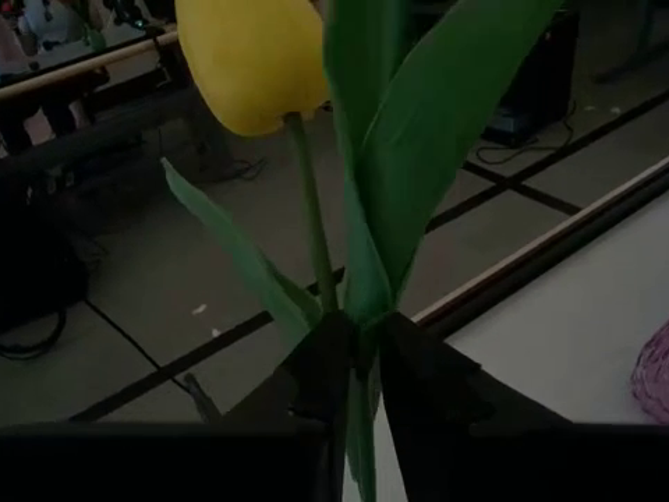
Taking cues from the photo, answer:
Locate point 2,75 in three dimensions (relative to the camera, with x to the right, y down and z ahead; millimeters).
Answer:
(-1615, -849, 2139)

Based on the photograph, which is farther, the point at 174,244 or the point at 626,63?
the point at 626,63

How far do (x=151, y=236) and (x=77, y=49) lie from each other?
0.989m

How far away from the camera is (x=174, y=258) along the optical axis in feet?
6.936

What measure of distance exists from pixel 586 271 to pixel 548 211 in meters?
1.574

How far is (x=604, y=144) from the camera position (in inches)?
86.60

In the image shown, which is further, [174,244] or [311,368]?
[174,244]

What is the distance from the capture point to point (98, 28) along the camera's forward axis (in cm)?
219.8

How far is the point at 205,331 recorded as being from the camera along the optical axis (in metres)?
1.693

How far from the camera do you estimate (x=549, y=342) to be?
0.396 m

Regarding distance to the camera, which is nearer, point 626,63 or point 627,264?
point 627,264

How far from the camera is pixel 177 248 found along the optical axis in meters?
2.187

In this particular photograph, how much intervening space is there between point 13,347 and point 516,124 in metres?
2.511

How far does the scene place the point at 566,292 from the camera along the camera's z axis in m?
0.438

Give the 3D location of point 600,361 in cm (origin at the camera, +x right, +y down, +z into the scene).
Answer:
(21.7, 9.1, 37.1)

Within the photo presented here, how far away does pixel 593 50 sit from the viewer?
3.052 metres

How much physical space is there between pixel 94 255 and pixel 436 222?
170.8 cm

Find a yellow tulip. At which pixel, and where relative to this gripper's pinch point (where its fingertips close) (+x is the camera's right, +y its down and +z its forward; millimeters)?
[252, 63], offset (-28, -66, 0)
